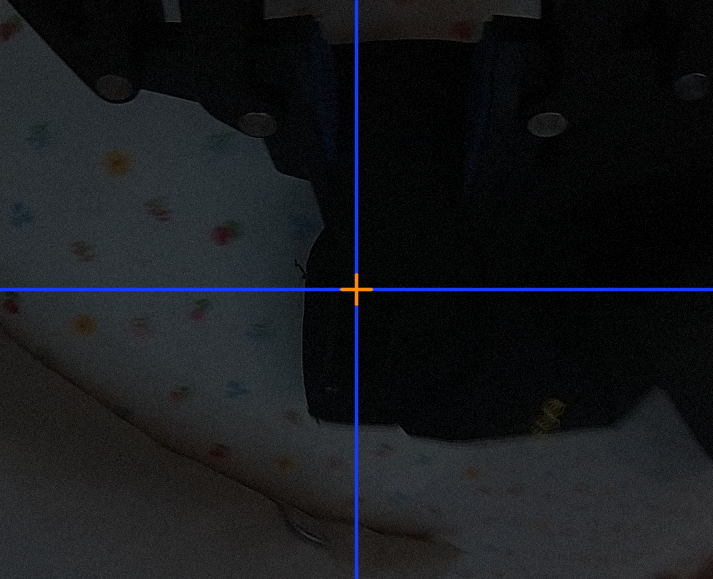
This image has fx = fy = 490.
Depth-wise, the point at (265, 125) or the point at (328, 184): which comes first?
Of the point at (328, 184) and the point at (265, 125), the one nearer the lens is the point at (265, 125).
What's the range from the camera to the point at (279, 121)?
Looking through the camera, the point at (279, 121) is about 0.080m away.
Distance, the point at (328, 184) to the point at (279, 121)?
Going straight from the point at (328, 184) to the point at (279, 121) covers 0.023m.
